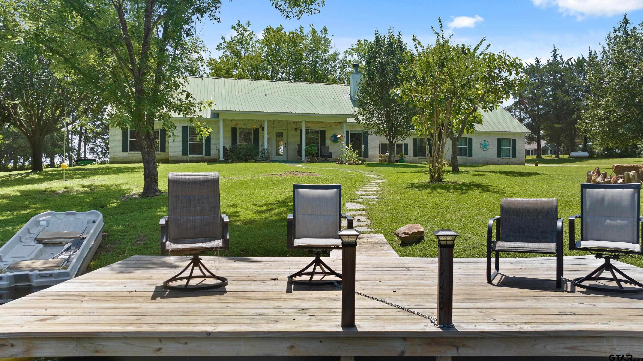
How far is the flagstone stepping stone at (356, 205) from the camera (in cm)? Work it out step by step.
Edges: (345, 206), (365, 206)
Physical size ≈ 38.8 cm
Size in pixels = 365 − 345 = 20 px
Focal length ≈ 420 px
Depth = focal length × physical size / size in pixels = 420 × 38.8 / 20 = 814.8 cm
